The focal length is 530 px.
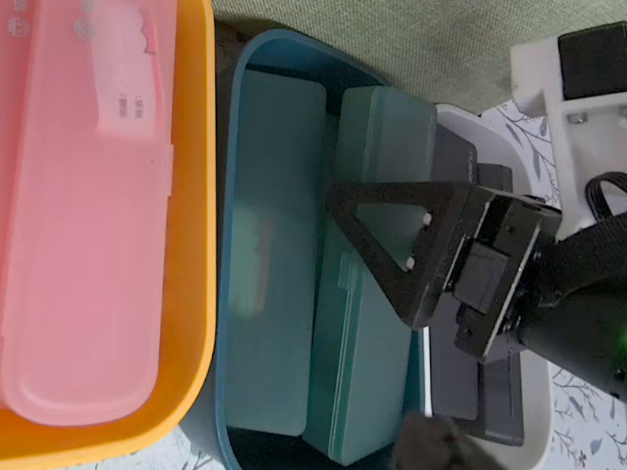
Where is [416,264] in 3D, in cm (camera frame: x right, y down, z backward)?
(4.3, 1.1, -27.2)

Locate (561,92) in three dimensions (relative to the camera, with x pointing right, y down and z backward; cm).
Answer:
(10.6, -6.2, -26.7)

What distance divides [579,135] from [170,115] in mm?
184

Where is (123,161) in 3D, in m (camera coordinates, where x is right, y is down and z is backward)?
(-0.088, -0.031, -0.231)

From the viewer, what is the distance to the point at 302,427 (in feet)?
1.054

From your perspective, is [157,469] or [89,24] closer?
[89,24]

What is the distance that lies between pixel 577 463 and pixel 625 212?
49.1cm

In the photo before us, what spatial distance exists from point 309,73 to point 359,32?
0.039 m

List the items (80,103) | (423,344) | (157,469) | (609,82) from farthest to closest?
(423,344) → (157,469) → (609,82) → (80,103)

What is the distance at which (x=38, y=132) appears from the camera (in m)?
0.202

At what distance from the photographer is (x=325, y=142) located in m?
0.336

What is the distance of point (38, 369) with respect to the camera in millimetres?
201

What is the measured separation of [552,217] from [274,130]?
14.2cm

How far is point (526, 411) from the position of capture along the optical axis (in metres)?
0.472

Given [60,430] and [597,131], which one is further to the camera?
[597,131]

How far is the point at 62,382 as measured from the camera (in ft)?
0.683

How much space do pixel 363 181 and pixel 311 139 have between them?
4.0cm

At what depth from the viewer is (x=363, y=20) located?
32.4cm

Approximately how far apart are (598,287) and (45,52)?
24.9 centimetres

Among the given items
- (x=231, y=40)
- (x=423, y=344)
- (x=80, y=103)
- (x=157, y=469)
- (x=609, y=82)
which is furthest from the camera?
(x=423, y=344)

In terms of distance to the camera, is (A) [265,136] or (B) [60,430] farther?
(A) [265,136]

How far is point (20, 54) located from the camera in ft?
0.689

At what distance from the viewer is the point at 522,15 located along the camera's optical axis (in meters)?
0.339
